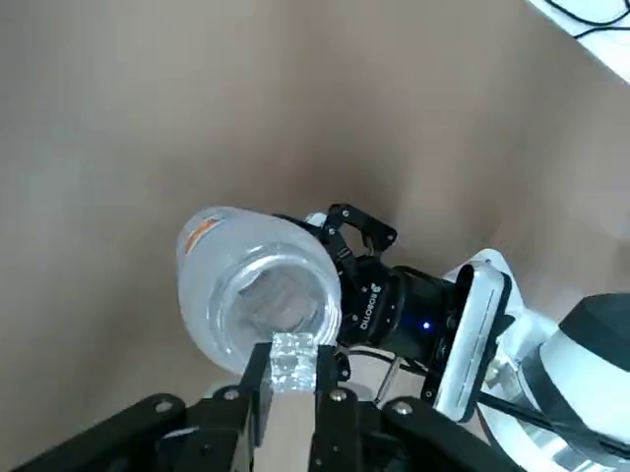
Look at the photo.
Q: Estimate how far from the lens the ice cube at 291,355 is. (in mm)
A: 149 mm
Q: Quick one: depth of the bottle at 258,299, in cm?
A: 18.5 cm
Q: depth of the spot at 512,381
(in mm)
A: 321 mm
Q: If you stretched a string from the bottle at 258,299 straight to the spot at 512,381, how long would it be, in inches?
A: 10.0 in
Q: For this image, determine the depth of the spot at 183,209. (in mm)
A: 379 mm
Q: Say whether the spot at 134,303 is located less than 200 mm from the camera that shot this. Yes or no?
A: no
